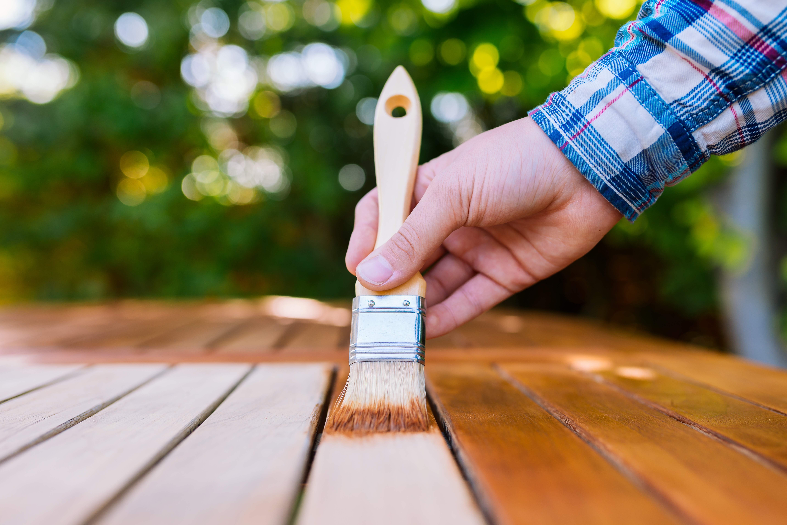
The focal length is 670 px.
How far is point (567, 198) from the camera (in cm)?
39.4
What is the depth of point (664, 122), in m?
0.365
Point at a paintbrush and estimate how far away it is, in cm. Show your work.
Position in the image: (397, 308)
Edges: (382, 430), (400, 68)
Span in pixels = sqrt((400 - 382)^2 + (430 - 68)^2) = 362 px
True span: about 19.1 cm
Depth = focal length * true span / span in pixels = 670 * 19.1 / 362 = 35.4 cm
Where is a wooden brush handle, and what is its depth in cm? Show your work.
Position in the image: (396, 166)
Edges: (393, 294), (399, 67)
Span in pixels = sqrt((399 - 393)^2 + (294 - 67)^2) = 227 px
True span: about 13.4 cm
Depth = focal length * true span / span in pixels = 670 * 13.4 / 227 = 39.6 cm
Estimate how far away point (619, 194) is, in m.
0.385
